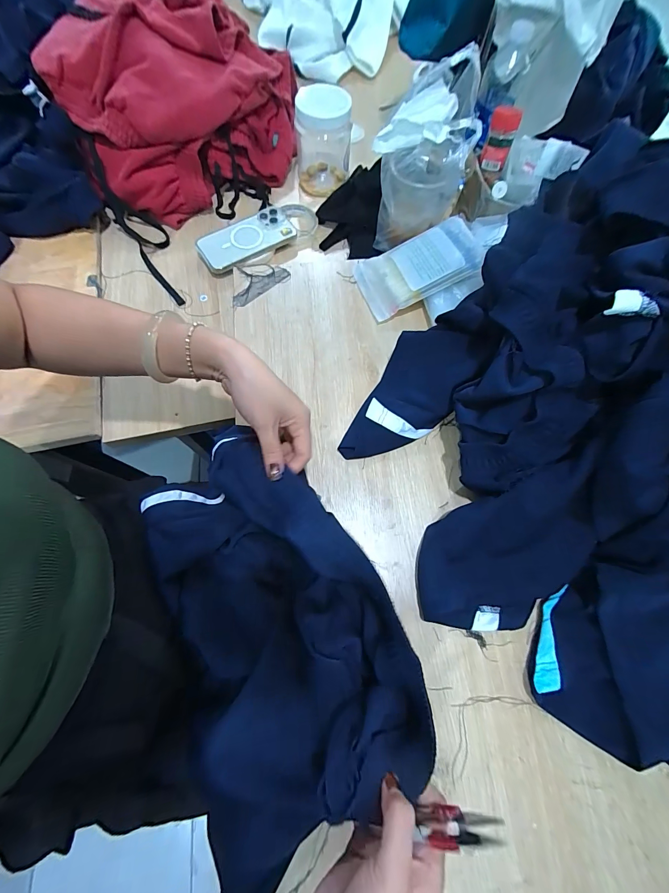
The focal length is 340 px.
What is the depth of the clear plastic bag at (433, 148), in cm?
48.4
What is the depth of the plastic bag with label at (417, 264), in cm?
49.9
